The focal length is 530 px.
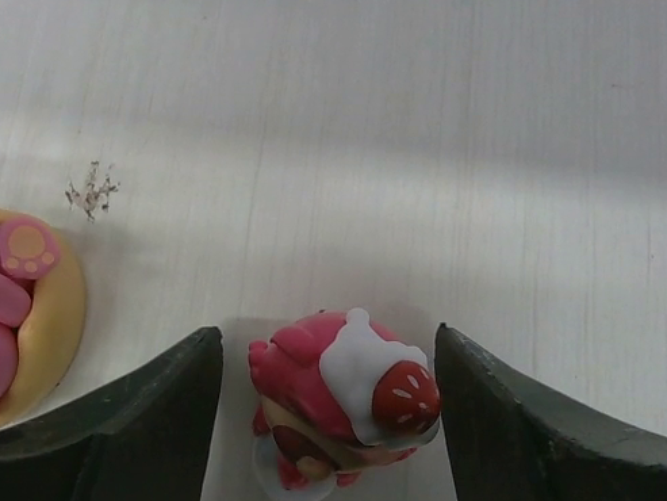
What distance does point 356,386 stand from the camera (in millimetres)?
93

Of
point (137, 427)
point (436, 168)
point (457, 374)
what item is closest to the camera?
point (137, 427)

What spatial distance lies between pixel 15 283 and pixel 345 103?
10.7 centimetres

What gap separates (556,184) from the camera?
16.7 cm

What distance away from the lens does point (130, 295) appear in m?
0.156

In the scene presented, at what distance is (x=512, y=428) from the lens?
3.30 inches

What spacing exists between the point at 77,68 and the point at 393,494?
0.163 metres

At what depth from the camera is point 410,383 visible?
0.302 feet

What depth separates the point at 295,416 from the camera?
0.103 m

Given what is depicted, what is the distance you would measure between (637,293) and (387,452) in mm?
104

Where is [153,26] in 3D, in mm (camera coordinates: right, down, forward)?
(-59, -73, 177)

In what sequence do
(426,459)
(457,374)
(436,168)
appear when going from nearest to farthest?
1. (457,374)
2. (426,459)
3. (436,168)

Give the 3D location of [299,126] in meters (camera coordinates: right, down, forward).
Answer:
(-0.011, -0.039, 0.170)

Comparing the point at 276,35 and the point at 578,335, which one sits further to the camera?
the point at 276,35

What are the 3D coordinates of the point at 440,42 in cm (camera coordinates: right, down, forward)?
(3.5, -6.8, 17.7)

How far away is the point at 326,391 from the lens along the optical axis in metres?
0.097

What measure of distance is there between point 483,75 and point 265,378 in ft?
0.407

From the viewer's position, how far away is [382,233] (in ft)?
0.532

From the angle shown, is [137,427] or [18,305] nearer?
[137,427]

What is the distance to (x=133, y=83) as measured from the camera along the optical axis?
0.564 ft

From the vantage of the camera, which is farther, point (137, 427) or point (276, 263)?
point (276, 263)

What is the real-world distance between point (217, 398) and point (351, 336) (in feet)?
0.191

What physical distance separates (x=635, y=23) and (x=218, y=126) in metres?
0.143
